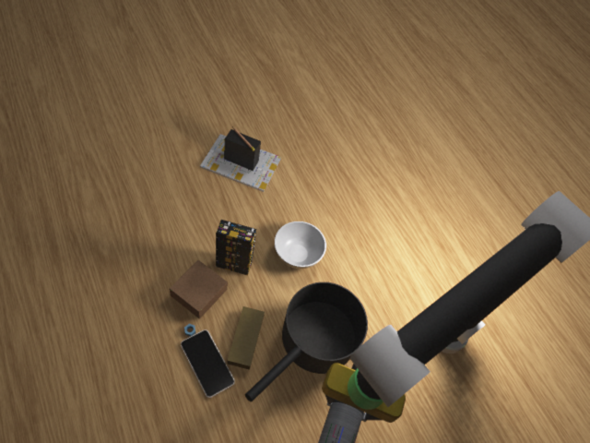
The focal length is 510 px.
Prompt: What is the distance between the camera and the spot at pixel (107, 201)? In m, please.
Response: roughly 1.46 m

Prompt: What is the distance between the camera and the box at pixel (241, 150)? In m, please.
Response: roughly 1.52 m

Prompt: What is the distance between the camera and the phone at pixel (207, 364)? In m, please.
Response: roughly 1.24 m

Prompt: What is the distance between the camera and the book at pixel (239, 172)? In m, please.
Response: roughly 1.56 m

Prompt: What is the distance between the camera and the spot at pixel (237, 236)? In m, please.
Response: roughly 1.24 m

Prompt: What is the distance between the camera and the spot at pixel (553, 331)? In m, please.
Response: roughly 1.42 m

Prompt: camera distance: the spot at pixel (578, 222) less than the spot at pixel (326, 290)?
Response: yep

